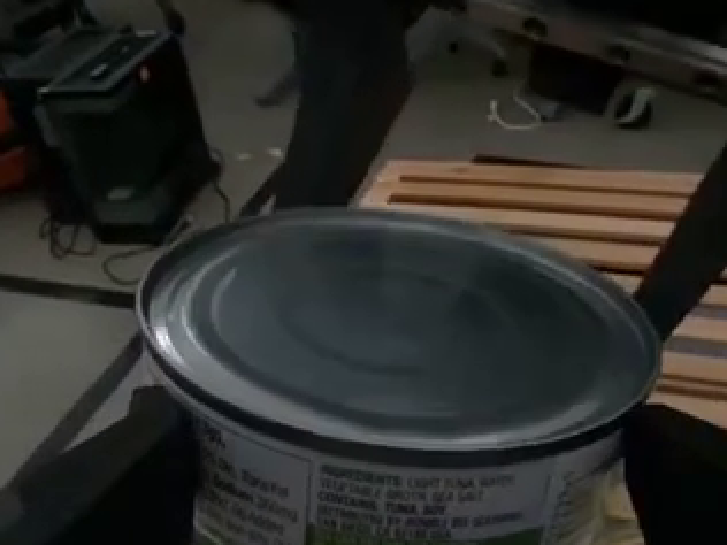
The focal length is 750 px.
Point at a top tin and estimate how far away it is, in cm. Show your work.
Location: (387, 329)
Edges: (138, 305), (658, 355)
Size in the image = sqrt((658 - 138)^2 + (355 - 305)^2) = 522 px
Actual size ≈ 7.7 cm
Depth = focal length * actual size / size in the image = 750 * 7.7 / 522 = 11.1 cm
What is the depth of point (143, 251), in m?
2.30
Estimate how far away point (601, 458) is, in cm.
10.1
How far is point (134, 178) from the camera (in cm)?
236.9
